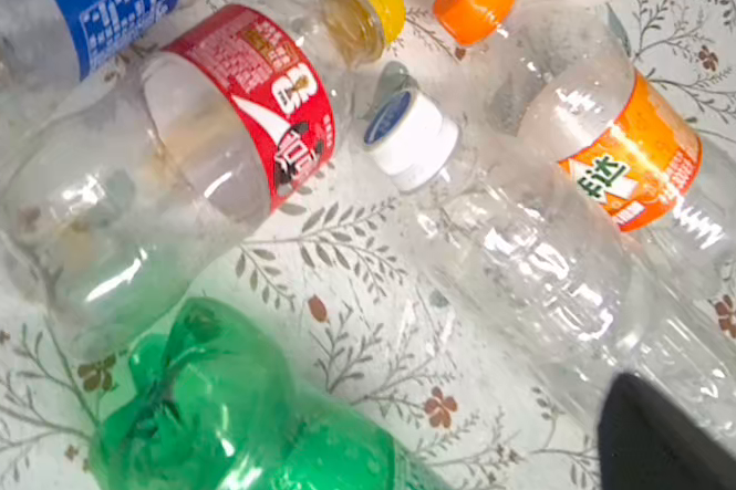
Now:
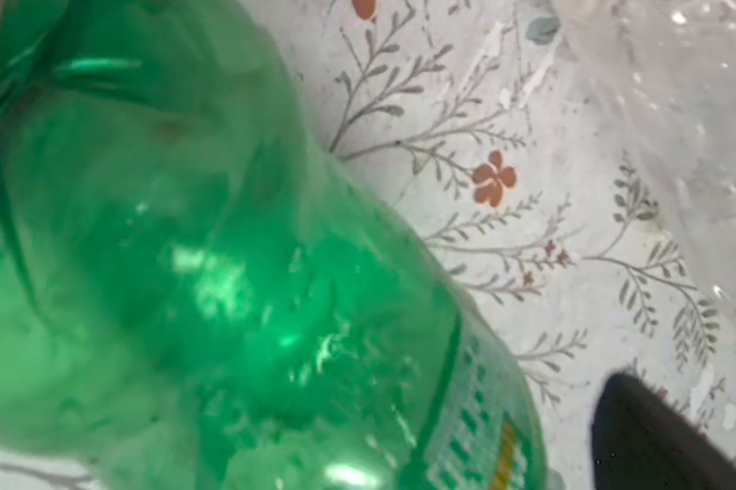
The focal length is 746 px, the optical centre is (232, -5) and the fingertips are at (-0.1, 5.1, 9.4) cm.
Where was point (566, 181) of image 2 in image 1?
[494, 397]
